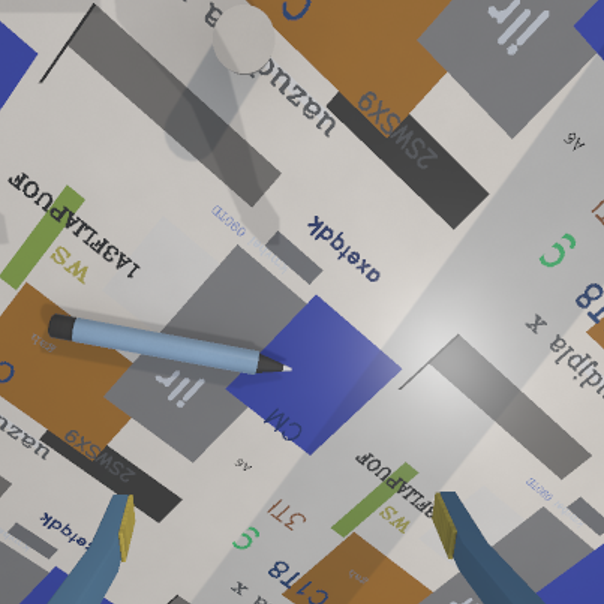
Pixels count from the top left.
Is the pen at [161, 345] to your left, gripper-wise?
Yes

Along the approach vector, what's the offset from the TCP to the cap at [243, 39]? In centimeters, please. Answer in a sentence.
Measured along the approach axis, the fingertips are short of the cap at [243, 39] by 8.8 cm.

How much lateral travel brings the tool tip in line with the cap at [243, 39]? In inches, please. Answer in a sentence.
Relative to the jaws, the side-to-side position of the cap at [243, 39] is 0.5 in left.

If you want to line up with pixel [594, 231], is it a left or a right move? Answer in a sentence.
To reach pixel [594, 231], the hand has to go right.

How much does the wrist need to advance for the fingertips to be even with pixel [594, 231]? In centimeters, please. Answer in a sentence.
Pixel [594, 231] lies ahead of the gripper tips, along the gripper axis, by 11.0 cm.

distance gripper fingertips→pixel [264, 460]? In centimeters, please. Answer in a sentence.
Distance from the claw tips to pixel [264, 460] is estimated at 12.4 cm.

